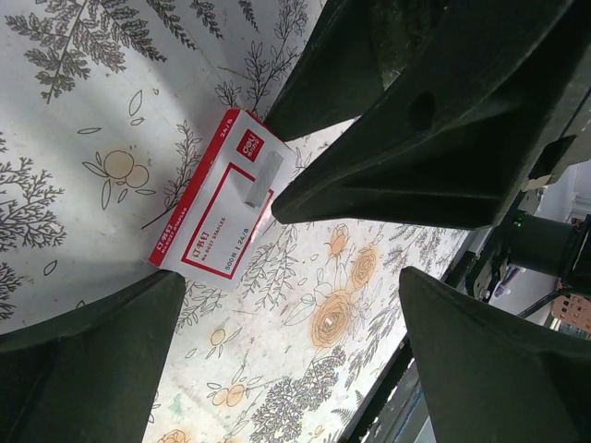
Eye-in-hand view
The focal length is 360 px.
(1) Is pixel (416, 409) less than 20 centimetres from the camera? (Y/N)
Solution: N
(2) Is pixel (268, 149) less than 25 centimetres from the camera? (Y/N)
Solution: Y
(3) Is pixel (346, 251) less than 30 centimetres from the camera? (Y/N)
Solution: Y
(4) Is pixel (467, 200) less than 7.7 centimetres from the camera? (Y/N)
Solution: N
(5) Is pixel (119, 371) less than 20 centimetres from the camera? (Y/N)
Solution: Y
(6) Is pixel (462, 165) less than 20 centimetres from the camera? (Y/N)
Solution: Y
